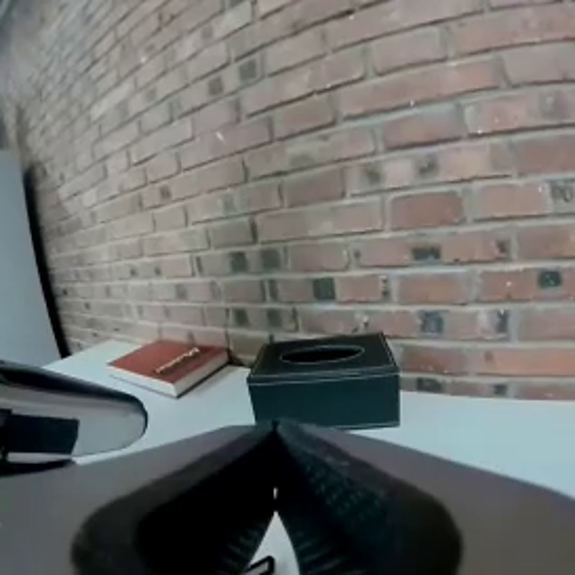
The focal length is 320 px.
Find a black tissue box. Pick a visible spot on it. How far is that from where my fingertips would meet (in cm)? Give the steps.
Where the fingertips would meet: at (263, 410), depth: about 10.7 cm
Black tissue box: at (321, 380), depth: about 39.2 cm
Ahead = object depth - fingertip depth = 39.2 - 10.7 = 28.5 cm
Right of the fingertips: about 5.5 cm
Down from the fingertips: about 9.9 cm
Distance = sqrt(ahead^2 + right^2 + down^2) = sqrt(28.5^2 + 5.5^2 + 9.9^2) = 30.7 cm
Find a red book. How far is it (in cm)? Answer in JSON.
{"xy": [171, 369], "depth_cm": 60.6}
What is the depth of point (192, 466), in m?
0.07
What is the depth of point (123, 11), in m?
0.65
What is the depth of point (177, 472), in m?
0.07
